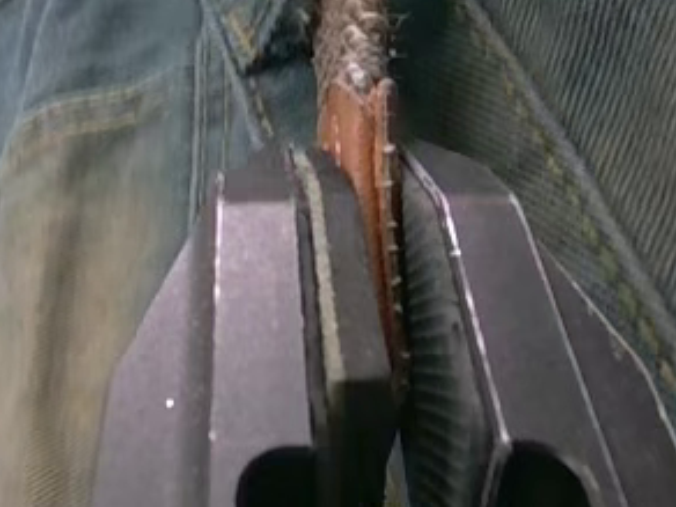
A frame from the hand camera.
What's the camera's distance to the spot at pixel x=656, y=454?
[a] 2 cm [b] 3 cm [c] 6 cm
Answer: [c] 6 cm
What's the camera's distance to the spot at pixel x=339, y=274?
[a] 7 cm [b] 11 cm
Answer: [a] 7 cm
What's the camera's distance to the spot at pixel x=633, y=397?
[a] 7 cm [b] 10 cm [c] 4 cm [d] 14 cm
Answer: [a] 7 cm
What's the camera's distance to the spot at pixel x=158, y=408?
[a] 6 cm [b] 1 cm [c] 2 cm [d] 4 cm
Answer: [a] 6 cm
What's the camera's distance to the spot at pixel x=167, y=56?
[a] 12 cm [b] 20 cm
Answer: [b] 20 cm
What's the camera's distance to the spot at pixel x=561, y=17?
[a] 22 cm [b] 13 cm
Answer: [b] 13 cm
